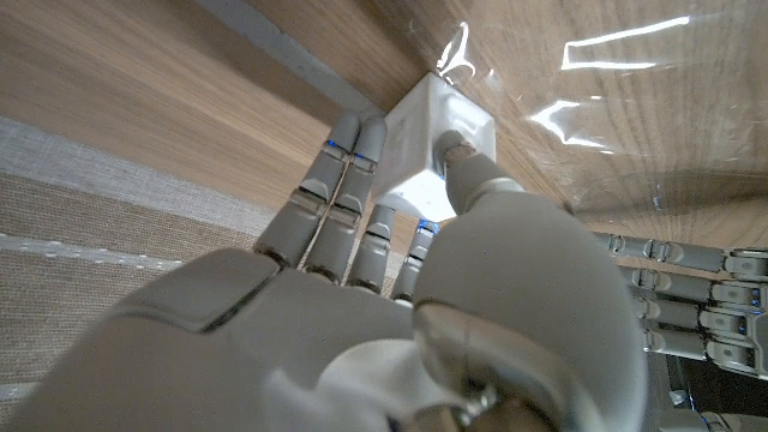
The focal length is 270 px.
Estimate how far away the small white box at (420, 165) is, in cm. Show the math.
True size ≈ 6.3 cm
Edges: (391, 206), (467, 100)
Size in the image = √((467 - 391)² + (206 - 100)²) = 130 px
Distance = focal length · true size / size in the image = 270 · 6.3 / 130 = 13.1 cm
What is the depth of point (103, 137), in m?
0.233
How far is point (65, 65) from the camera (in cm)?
15.7
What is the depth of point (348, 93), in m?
0.151
